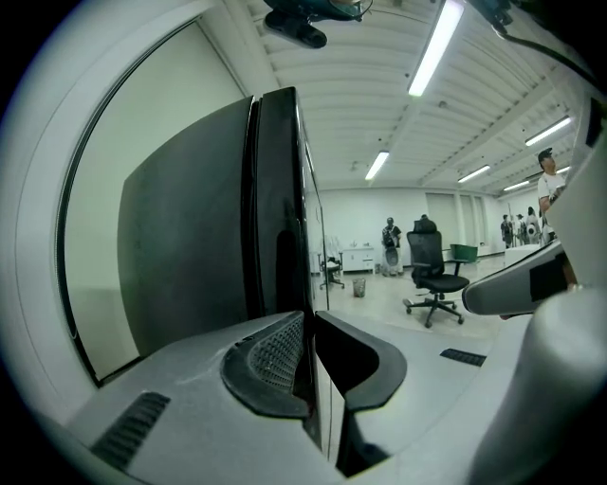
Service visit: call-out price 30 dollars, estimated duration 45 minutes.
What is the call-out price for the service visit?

30 dollars

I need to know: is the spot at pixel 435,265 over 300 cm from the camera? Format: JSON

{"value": false}

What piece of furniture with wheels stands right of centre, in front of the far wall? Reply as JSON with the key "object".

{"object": "office chair"}

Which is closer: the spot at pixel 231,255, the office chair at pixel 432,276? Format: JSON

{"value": "spot at pixel 231,255"}

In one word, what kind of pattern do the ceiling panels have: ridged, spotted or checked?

ridged

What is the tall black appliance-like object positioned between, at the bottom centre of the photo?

the gripper's two jaws

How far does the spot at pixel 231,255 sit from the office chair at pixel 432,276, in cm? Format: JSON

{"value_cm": 217}

